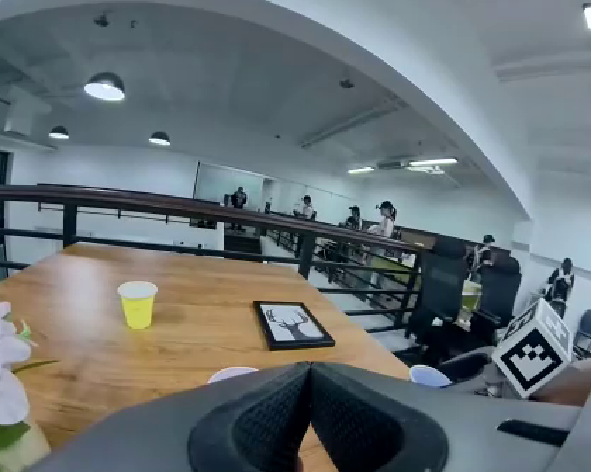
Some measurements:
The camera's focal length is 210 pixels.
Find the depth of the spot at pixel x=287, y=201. about 5.74 meters
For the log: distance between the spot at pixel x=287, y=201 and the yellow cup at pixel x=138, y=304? about 5.51 meters
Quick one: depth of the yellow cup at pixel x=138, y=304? about 0.34 meters
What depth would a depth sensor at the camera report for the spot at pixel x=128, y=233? about 4.95 meters
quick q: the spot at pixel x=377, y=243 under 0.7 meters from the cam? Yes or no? no
